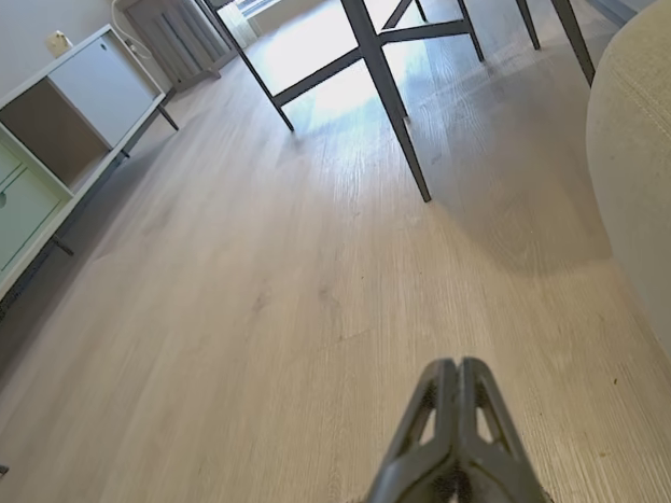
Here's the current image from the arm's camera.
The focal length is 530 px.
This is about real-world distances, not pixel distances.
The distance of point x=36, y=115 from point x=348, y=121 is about 133.7 cm.
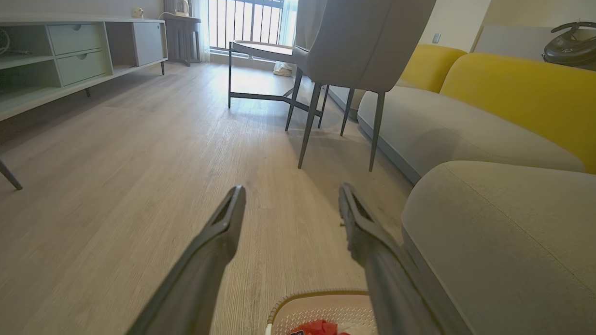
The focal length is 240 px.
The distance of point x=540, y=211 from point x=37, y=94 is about 196.9 cm.
